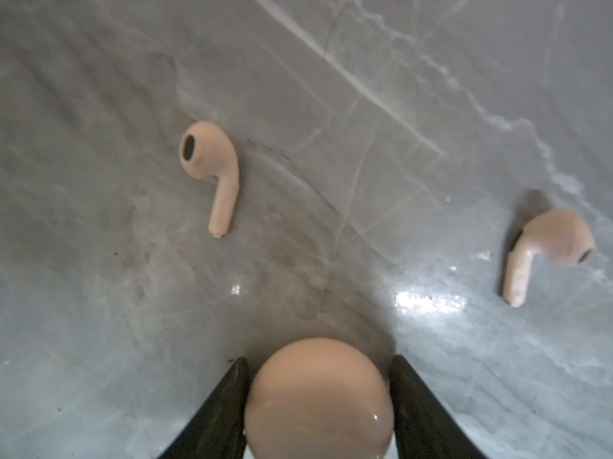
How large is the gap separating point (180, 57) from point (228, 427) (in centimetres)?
10.5

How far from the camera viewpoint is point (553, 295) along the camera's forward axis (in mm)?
88

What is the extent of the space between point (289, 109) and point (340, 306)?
6.5cm

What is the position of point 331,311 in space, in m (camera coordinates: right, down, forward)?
(0.009, 0.028, 0.094)

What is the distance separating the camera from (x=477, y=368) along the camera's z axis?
0.095m

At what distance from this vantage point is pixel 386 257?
8.9cm

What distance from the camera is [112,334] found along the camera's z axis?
10.0 cm

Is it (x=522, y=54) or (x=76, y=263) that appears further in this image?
(x=76, y=263)

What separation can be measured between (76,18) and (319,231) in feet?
0.310

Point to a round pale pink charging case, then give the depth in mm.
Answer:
(317,401), 77 mm

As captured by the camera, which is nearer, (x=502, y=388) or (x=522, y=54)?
(x=522, y=54)

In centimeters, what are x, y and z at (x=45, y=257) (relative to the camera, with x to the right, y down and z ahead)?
(-9.2, 0.9, 9.5)

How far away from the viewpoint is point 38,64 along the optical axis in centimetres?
8.3

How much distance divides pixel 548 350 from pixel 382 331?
0.205 feet

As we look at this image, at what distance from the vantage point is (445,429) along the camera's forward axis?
6.3 cm

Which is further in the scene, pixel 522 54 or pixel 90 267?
pixel 90 267

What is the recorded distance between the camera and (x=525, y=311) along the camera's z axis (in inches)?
3.53

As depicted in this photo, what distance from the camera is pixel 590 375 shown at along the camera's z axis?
9.3 cm
